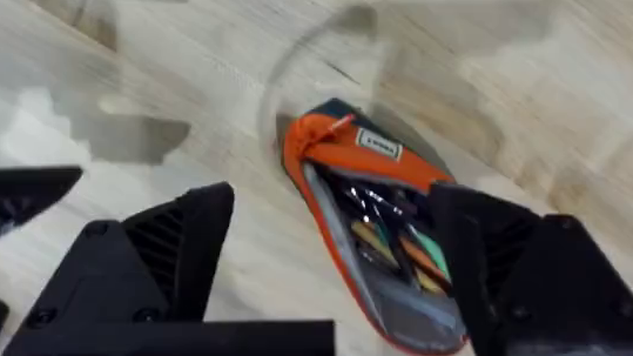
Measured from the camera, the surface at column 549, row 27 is 33.7 centimeters away.
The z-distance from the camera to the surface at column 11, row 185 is 22.8 centimeters.
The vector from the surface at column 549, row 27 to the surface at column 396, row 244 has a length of 21.6 centimeters.
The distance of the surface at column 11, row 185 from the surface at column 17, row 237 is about 24.6 centimeters.
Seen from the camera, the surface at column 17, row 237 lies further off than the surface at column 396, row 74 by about 7.2 centimeters.
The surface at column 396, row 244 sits 36.3 centimeters from the camera.
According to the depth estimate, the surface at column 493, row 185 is 37.7 centimeters from the camera.
